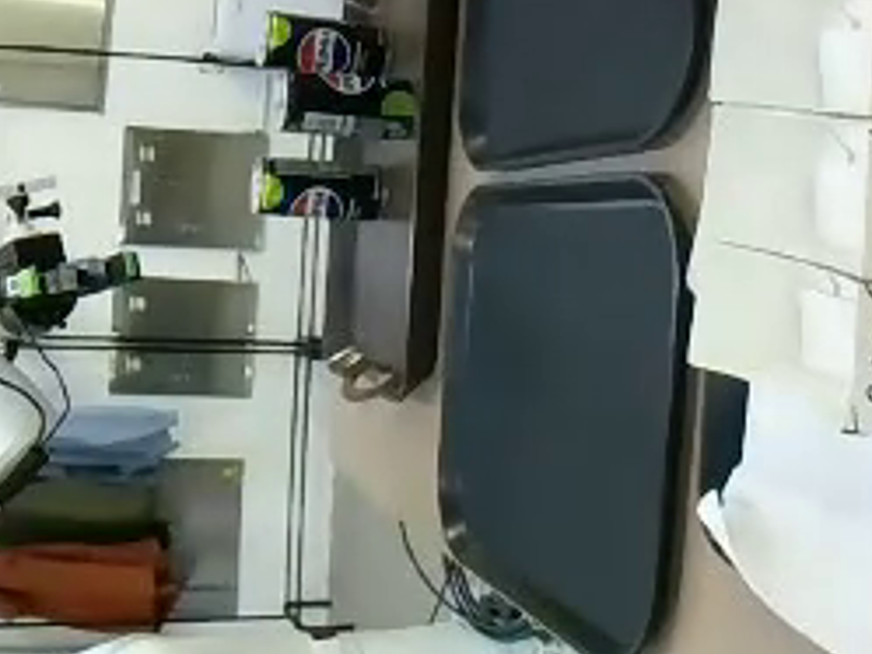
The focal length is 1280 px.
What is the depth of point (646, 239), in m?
0.619
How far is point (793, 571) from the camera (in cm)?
47.2
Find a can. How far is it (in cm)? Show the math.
Pixel: (285, 187)
Opposite edges: (253, 184), (382, 196)
Apparent size = √((382 - 253)² + (196 - 184)²) = 130 px
Physical size ≈ 10.7 cm
Distance = focal length · physical size / apparent size = 1280 · 10.7 / 130 = 105.4 cm
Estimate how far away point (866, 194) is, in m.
0.381
